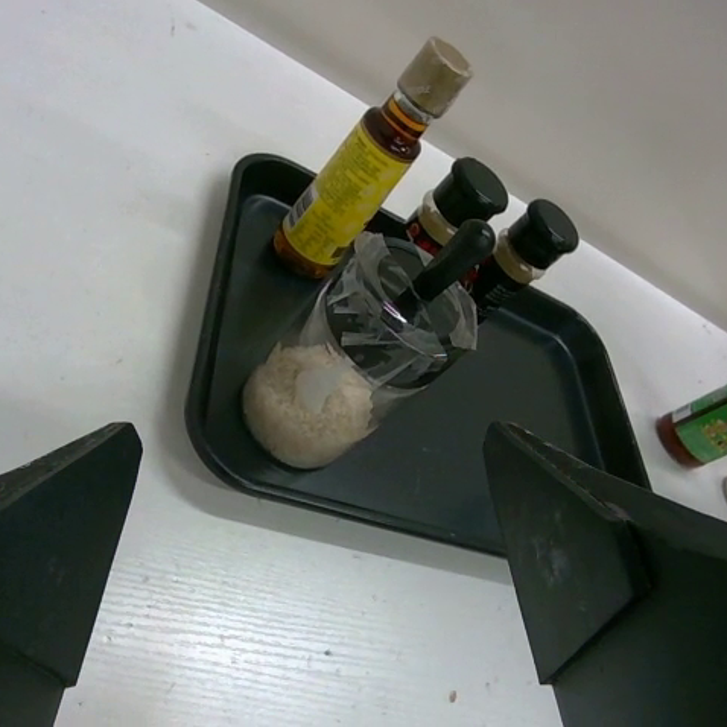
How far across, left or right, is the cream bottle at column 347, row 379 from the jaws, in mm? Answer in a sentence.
Measured sideways from the fingers, the position of the cream bottle at column 347, row 379 is 13 mm to the right.
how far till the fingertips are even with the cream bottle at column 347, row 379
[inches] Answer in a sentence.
The gripper's remaining advance to be level with the cream bottle at column 347, row 379 is 2.8 in.
